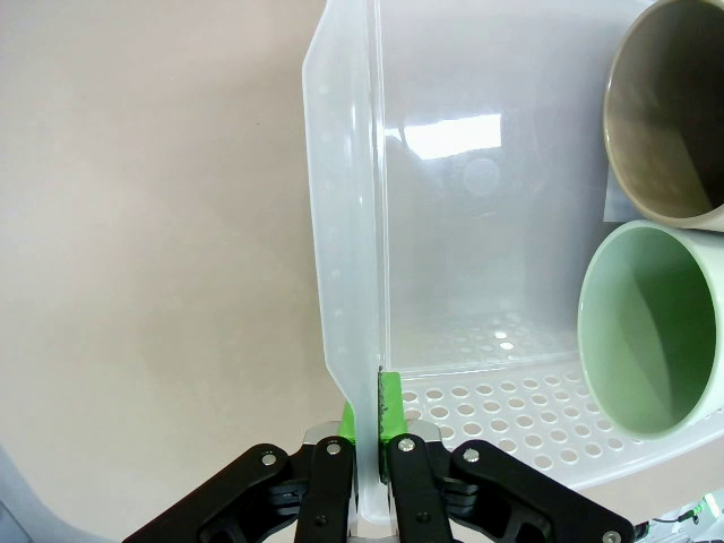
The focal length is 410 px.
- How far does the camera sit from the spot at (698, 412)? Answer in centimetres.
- ~10.7 cm
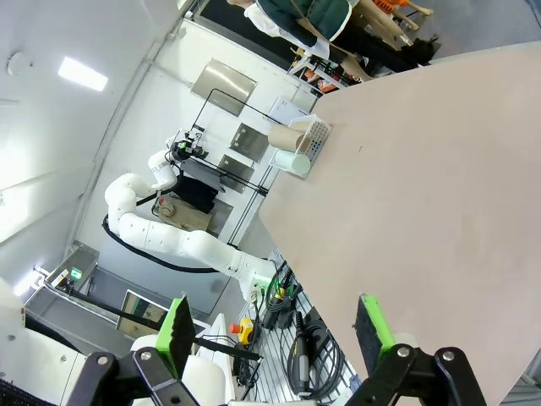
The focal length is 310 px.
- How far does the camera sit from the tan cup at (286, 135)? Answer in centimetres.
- ~98.3 cm
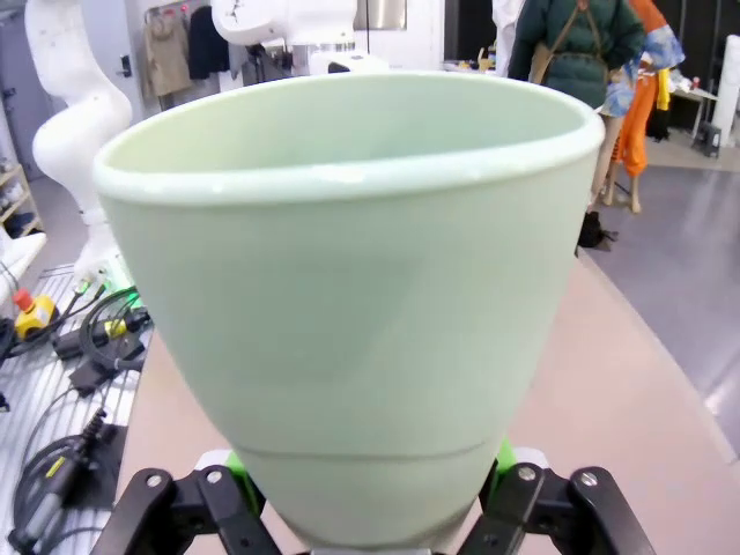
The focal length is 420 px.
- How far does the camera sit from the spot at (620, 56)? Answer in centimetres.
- ~146.1 cm
